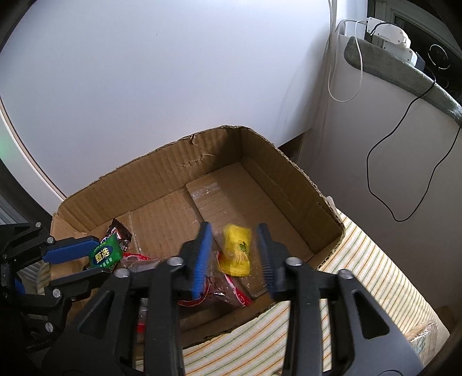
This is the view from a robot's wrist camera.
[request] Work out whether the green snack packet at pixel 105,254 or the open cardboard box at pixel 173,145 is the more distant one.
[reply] The open cardboard box, by depth.
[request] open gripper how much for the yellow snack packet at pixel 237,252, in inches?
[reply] Approximately 1.0 in.
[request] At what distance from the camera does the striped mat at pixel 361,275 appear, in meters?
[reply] Around 0.132 m.
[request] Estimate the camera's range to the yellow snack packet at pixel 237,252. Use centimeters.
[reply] Close to 14.3 cm.
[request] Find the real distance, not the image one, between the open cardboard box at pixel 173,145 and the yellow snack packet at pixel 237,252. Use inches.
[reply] Straight line: 4.9 in.
